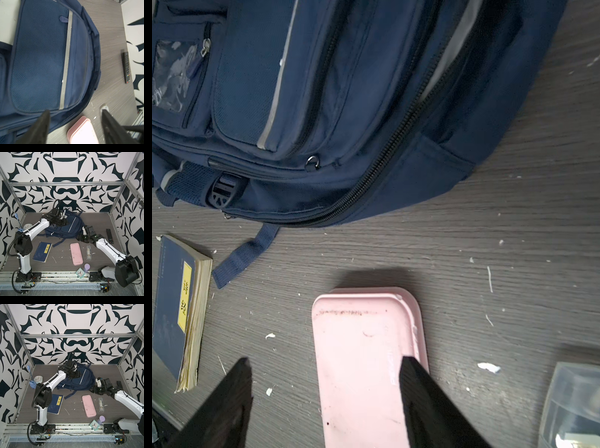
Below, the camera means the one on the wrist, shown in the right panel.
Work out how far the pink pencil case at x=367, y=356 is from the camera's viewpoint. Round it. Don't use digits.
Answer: Nineteen centimetres.
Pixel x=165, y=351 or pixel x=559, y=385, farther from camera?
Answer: Pixel x=165, y=351.
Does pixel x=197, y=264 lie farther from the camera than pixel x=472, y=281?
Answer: Yes.
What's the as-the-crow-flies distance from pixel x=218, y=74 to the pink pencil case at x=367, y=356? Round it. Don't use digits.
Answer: Twenty-seven centimetres.
